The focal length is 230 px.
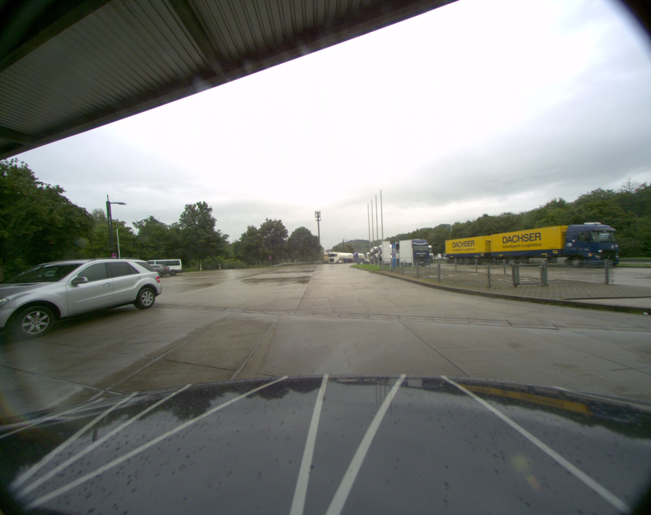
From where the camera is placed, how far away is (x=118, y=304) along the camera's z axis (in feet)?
22.6

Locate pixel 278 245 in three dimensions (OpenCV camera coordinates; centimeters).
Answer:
(-1225, -375, 5797)

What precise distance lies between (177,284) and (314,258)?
55471 millimetres

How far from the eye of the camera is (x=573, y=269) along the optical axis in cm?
869

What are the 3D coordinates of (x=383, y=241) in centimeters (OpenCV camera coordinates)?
(720, -234, 2908)

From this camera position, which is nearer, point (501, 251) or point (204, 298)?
point (204, 298)

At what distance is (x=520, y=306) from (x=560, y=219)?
43.8 metres

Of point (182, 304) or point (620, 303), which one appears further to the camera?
point (182, 304)

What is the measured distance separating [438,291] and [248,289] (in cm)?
984

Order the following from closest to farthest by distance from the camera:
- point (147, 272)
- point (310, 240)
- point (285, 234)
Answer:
point (147, 272) → point (285, 234) → point (310, 240)

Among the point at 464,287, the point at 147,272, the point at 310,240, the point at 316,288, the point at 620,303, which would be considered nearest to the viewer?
the point at 620,303

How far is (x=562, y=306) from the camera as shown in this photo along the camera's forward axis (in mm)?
6254

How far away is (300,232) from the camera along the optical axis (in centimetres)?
6532

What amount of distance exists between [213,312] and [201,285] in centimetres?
989

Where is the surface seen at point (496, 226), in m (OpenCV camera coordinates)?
(35.33, -6.88, 47.68)

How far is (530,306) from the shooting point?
6.87 m

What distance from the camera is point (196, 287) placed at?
14673mm

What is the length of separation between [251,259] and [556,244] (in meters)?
52.8

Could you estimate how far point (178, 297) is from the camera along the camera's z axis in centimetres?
1089

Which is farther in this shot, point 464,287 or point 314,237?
point 314,237

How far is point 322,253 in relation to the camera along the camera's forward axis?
73843 millimetres

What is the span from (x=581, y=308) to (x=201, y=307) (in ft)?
37.8

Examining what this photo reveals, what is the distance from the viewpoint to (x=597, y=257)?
19.3 meters
